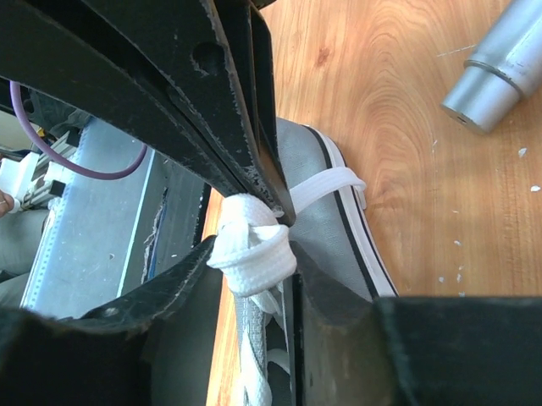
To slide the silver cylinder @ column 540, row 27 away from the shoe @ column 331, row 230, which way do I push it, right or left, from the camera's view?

Right.

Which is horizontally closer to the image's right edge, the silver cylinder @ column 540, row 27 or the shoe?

The silver cylinder.

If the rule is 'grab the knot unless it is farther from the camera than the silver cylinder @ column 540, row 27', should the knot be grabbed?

Yes.

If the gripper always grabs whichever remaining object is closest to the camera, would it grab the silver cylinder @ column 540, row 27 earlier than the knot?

No.

